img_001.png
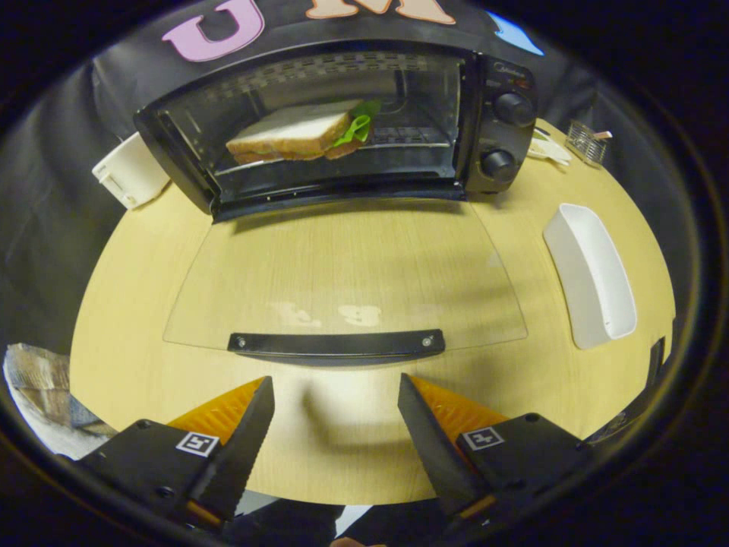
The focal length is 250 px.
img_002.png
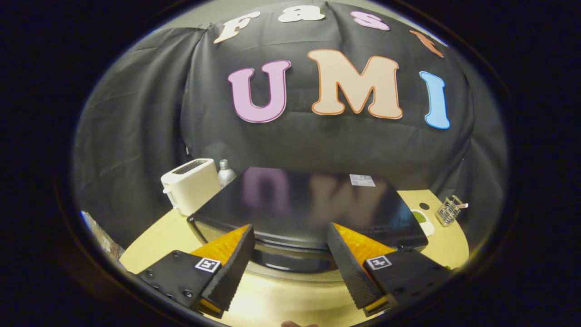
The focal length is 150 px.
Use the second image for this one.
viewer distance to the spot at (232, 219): 175mm.
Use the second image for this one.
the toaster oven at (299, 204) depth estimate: 210mm.
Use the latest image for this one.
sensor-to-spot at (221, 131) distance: 631mm.
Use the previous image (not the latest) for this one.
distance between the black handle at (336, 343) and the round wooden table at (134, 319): 267mm.
